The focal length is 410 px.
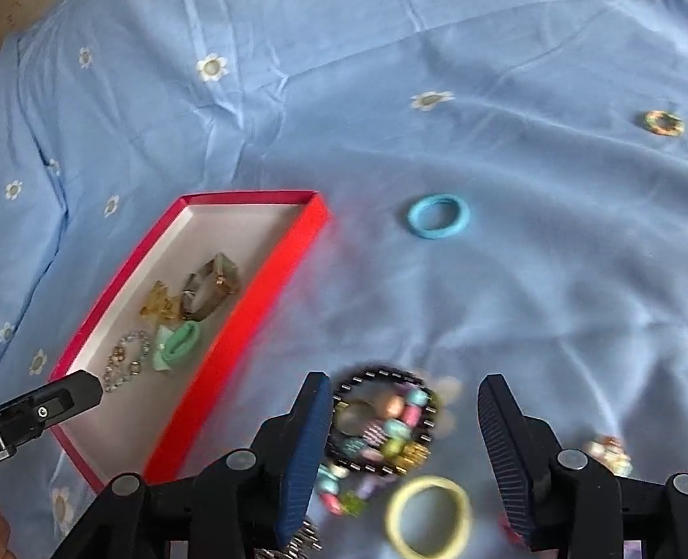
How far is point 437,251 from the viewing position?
250 mm

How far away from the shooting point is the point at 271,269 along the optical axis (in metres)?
0.290

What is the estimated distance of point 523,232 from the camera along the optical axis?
0.730ft

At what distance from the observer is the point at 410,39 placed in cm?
41.0

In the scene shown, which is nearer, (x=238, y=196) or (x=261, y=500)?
(x=261, y=500)

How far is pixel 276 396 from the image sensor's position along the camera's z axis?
0.236 metres

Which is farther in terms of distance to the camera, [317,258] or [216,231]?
[216,231]

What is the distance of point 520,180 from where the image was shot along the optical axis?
241 millimetres

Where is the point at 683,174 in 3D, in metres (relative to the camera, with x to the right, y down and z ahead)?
(0.204, -0.066, 0.176)

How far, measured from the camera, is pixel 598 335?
0.166m

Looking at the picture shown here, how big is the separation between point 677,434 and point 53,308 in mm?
762

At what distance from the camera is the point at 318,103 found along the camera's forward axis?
1.528 feet

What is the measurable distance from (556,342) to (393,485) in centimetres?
10.4

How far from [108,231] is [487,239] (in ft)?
2.000

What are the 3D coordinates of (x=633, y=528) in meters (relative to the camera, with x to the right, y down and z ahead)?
(0.055, 0.051, 0.053)

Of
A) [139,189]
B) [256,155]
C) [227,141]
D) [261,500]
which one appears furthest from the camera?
[139,189]

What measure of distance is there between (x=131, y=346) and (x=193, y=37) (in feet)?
1.438

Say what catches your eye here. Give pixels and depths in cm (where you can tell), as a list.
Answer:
- blue bedsheet (590, 288): 18.2 cm
- yellow hair tie (429, 518)
